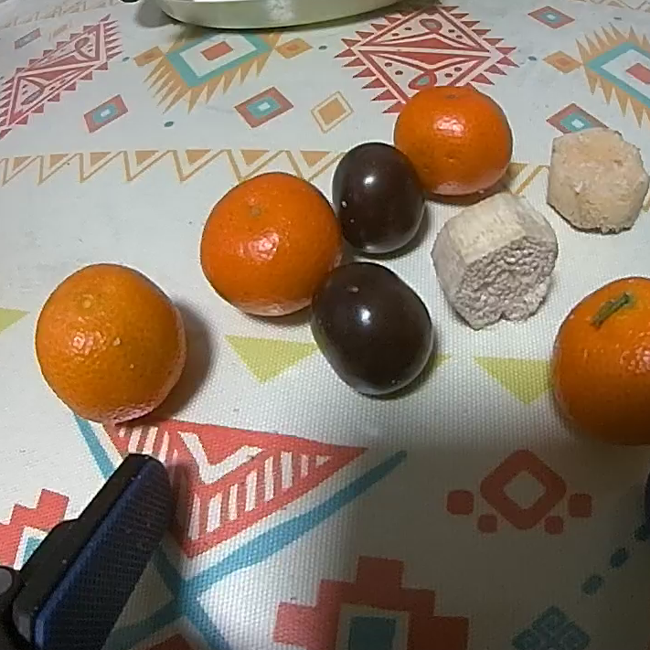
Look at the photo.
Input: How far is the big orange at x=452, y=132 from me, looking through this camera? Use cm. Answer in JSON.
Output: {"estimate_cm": 14}
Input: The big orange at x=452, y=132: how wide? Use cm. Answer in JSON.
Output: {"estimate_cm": 3}
